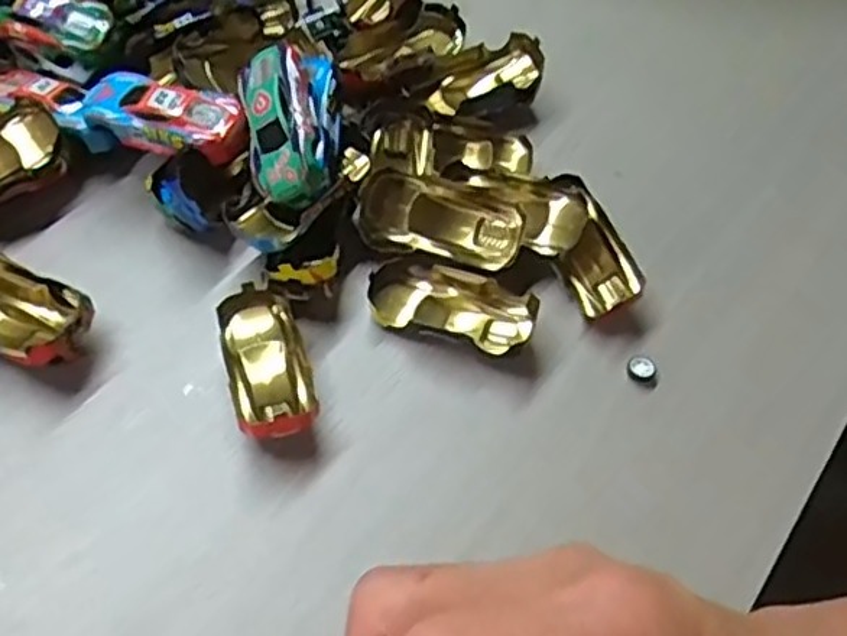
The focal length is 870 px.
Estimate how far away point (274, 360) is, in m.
0.310
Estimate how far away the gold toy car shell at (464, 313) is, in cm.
33.8
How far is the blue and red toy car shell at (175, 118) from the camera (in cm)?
33.9
